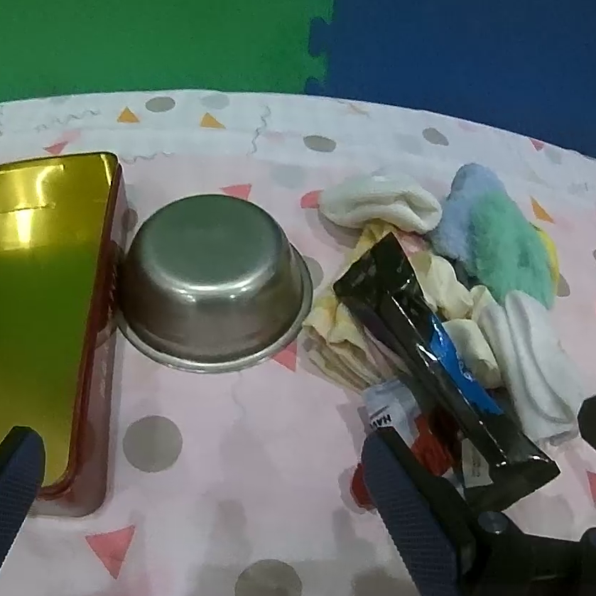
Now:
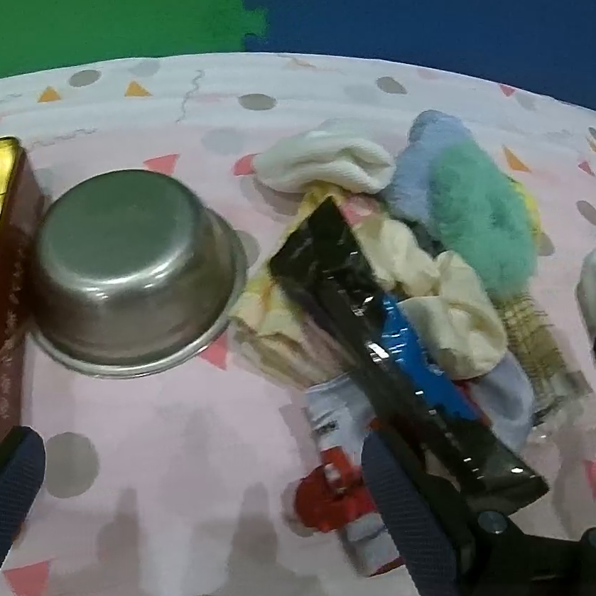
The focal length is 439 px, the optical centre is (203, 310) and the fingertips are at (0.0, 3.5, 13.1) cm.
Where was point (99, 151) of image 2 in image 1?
[178, 174]
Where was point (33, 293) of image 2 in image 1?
[124, 293]
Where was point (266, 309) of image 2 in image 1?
[334, 321]
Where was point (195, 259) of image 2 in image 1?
[276, 277]
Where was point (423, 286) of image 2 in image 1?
[459, 312]
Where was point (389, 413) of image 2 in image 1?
[433, 408]
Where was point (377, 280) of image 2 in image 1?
[426, 303]
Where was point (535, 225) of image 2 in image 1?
[554, 268]
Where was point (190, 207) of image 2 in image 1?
[273, 231]
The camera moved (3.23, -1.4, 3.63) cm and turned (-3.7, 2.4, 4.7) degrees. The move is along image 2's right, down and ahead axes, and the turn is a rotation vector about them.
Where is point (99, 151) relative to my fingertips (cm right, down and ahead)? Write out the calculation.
Same point in image 1: (178, 174)
Lens distortion: too large to triangulate
Depth ~ 30.6 cm
Right of the camera ~ -7.8 cm
Down from the camera ~ -11.8 cm
From the fingertips = (right, down, depth) - fingertips = (-7.8, -11.8, 30.6) - (0.0, 3.5, 13.1) = (-7.8, -15.3, 17.5) cm
Is that point where the fingertips would close? no
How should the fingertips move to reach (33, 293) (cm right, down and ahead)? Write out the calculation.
Same point in image 1: (124, 293)
Lens distortion: too large to triangulate
Depth ~ 21.6 cm
Right of the camera ~ -8.9 cm
Down from the camera ~ -0.8 cm
From the fingertips = (right, down, depth) - fingertips = (-8.9, -0.8, 21.6) - (0.0, 3.5, 13.1) = (-8.9, -4.3, 8.5) cm
Is that point where the fingertips would close? no
